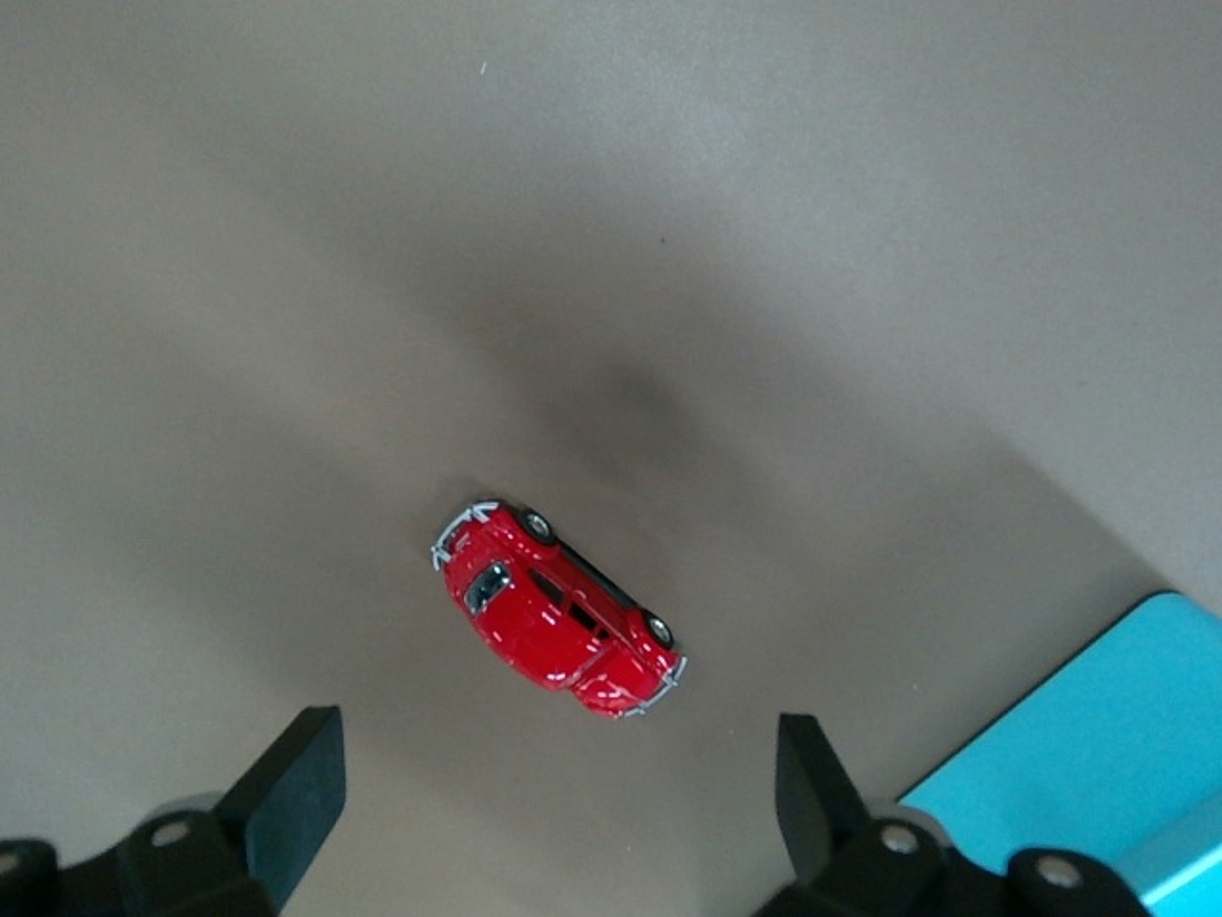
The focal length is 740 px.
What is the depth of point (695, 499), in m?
0.300
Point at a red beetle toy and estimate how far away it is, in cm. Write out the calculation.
Position in the image: (560, 608)
Edges: (449, 524), (652, 701)
Span in pixels = √((652 − 449)² + (701 − 524)²) = 269 px
True span ≈ 11.2 cm
Depth = focal length × true span ÷ span in pixels = 740 × 11.2 ÷ 269 = 30.8 cm
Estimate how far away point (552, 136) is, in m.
0.254
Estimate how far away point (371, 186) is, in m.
0.263
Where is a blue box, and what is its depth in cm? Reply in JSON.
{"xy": [1089, 765], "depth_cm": 27.5}
